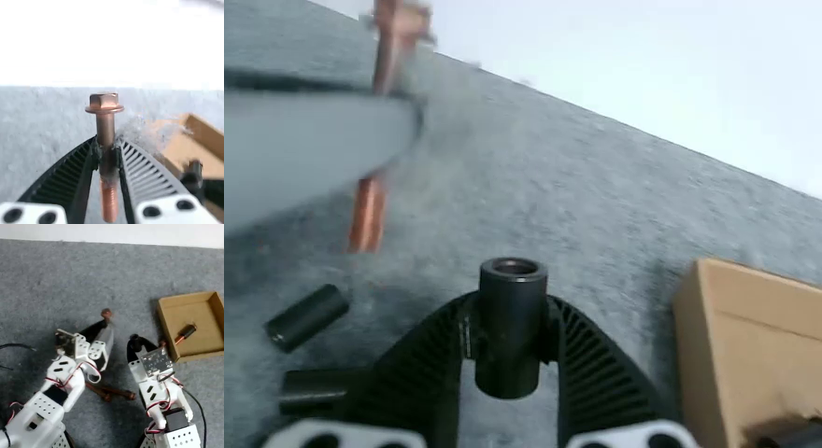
Question: Tell me how far it is between pixel [687, 188] and the cardboard box near [747, 319]. Give it in centimeters. A rough figure will do. Number only.
Answer: 14

Question: Find the distance between the bolt near [367, 220] and the camera. Give it in centimeters. A rough figure will do. Number only.
Answer: 13

Question: The black sleeve near [512, 327] and the bolt near [367, 220]: distance (centimeters)? A rough figure will do. Number only.
Answer: 5

